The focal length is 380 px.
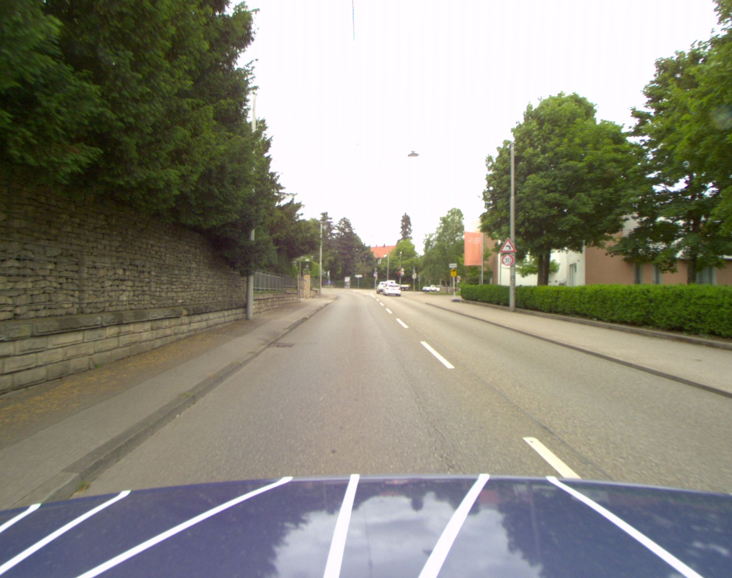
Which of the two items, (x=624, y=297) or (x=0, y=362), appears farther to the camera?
(x=624, y=297)

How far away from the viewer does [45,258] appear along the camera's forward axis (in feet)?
16.9

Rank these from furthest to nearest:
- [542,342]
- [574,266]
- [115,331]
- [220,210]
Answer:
1. [574,266]
2. [542,342]
3. [220,210]
4. [115,331]

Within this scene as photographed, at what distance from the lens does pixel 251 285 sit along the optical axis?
1364 centimetres

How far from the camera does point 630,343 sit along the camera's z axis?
425 inches

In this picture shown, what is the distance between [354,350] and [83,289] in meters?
5.66

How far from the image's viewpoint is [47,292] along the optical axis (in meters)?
5.20

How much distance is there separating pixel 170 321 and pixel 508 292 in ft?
61.5

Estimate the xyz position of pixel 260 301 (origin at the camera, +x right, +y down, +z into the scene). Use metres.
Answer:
(-4.52, 0.53, 16.24)

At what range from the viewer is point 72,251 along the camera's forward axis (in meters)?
5.92

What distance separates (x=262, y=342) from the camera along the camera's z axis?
9.94m

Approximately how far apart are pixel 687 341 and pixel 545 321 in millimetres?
6138

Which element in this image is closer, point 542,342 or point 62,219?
point 62,219

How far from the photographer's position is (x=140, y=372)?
254 inches

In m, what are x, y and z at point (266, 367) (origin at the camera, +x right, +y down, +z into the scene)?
(-1.97, 1.55, 7.53)

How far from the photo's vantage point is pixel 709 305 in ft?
31.2

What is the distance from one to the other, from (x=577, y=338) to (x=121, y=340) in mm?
11712

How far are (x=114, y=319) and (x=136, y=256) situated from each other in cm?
165

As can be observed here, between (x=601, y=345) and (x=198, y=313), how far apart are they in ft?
34.9

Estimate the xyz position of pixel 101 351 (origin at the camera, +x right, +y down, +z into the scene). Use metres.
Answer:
(-4.31, 1.02, 6.13)

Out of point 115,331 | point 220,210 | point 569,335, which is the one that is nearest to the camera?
point 115,331

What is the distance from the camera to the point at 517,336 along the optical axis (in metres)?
12.6

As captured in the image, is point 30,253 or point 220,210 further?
point 220,210
